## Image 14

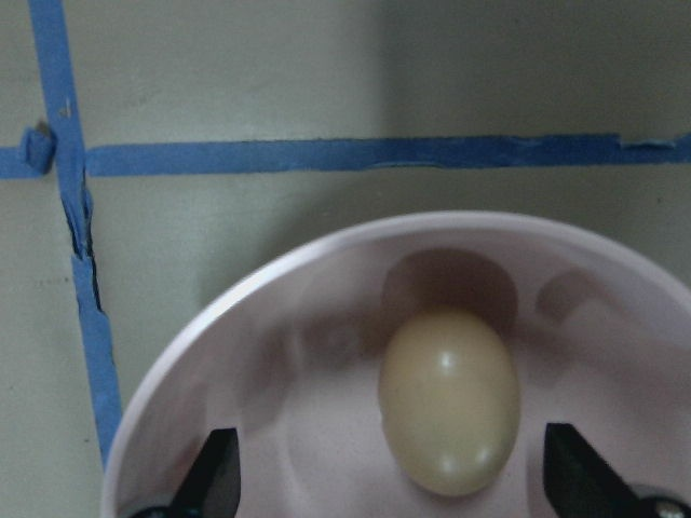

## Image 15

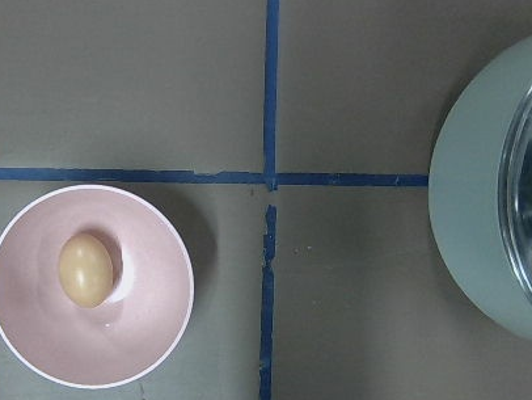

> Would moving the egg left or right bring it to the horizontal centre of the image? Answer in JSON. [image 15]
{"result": "right"}
